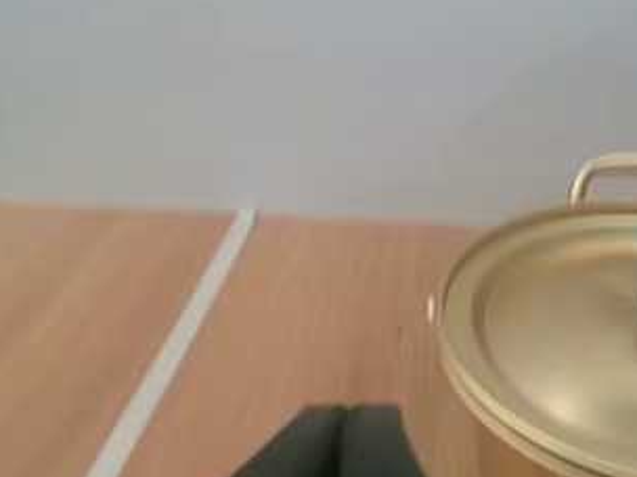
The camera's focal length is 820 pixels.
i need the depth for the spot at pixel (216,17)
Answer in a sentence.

The distance from the camera to the spot at pixel (216,17) is 45.9 cm.

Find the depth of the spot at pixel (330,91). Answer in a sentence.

Relative to the camera, the spot at pixel (330,91) sits at a depth of 46.9 cm.

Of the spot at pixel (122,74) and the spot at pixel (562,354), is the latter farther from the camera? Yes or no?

no

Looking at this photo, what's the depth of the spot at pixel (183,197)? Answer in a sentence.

The distance between the lens and the spot at pixel (183,197) is 52.5 cm.

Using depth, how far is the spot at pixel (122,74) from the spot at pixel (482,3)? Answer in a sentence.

Measured in 3D, the distance from the spot at pixel (122,74) to the spot at pixel (482,3) is 20.8 cm.

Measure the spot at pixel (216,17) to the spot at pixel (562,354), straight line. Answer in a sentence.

The straight-line distance between the spot at pixel (216,17) and the spot at pixel (562,354) is 28.2 cm.

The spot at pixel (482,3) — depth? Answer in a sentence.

In camera coordinates, the spot at pixel (482,3) has a depth of 42.7 cm.

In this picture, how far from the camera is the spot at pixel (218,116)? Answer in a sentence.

Relative to the camera, the spot at pixel (218,116) sits at a depth of 49.1 cm.

